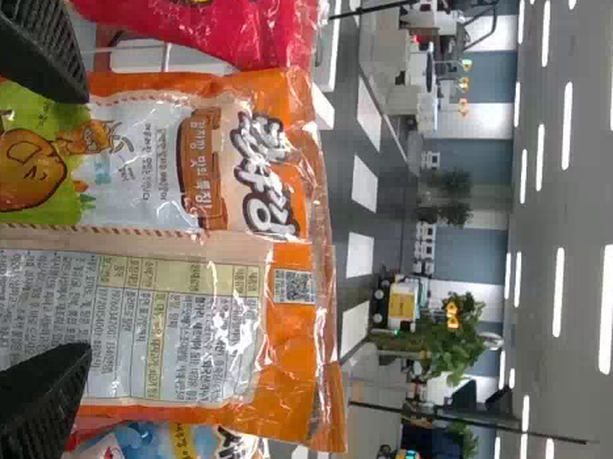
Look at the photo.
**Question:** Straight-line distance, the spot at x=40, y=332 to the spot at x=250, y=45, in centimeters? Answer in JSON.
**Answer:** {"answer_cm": 15.3}

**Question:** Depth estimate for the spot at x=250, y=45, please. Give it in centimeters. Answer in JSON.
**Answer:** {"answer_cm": 24.0}

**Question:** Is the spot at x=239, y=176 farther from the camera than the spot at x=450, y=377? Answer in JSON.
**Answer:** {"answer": false}

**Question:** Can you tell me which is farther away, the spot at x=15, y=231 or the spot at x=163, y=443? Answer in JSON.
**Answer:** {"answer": "spot at x=163, y=443"}

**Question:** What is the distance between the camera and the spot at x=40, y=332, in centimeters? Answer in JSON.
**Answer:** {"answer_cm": 18.3}

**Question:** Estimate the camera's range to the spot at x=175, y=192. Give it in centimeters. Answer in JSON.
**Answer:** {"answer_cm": 19.8}

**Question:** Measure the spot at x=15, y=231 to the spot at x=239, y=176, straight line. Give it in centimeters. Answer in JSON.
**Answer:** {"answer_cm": 8.4}

